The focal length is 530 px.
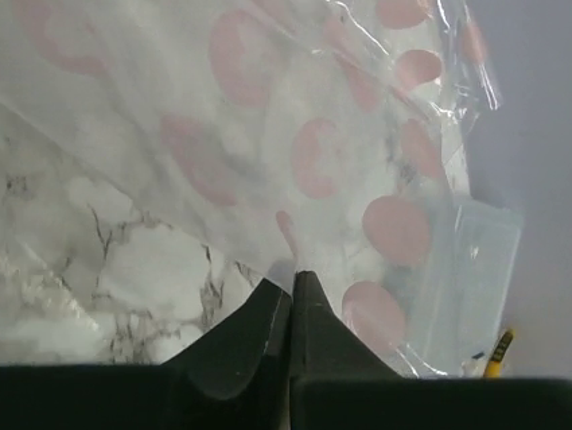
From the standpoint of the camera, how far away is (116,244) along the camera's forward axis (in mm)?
197

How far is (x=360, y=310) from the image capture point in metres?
0.358

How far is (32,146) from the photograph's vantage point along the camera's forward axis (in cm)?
16.6

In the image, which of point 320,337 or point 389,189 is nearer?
point 320,337

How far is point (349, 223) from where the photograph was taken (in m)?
0.326

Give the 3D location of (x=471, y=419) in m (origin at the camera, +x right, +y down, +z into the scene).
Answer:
(0.011, 0.012, 0.030)

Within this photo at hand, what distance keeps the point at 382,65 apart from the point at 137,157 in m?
0.181

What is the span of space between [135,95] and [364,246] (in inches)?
7.77

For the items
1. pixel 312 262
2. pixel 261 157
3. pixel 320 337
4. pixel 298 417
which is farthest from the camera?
pixel 312 262

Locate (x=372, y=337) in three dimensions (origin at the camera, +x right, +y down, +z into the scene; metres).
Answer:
(0.061, 0.087, 0.372)

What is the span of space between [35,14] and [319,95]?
0.149 meters

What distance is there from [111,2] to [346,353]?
0.146m

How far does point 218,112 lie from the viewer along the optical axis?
222 mm

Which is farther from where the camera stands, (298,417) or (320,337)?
(320,337)

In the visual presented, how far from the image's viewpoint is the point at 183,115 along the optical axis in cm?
20.9

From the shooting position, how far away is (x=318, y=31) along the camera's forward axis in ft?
0.868

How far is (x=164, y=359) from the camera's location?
0.751ft

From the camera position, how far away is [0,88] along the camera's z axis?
15.5 cm

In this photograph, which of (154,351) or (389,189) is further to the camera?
(389,189)

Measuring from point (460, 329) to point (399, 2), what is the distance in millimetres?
284

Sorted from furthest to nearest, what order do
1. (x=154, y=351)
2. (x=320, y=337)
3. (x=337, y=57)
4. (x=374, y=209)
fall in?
(x=374, y=209) → (x=337, y=57) → (x=154, y=351) → (x=320, y=337)

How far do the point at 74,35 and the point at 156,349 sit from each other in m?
0.127

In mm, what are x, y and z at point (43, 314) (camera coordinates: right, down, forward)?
(-81, 33, 180)
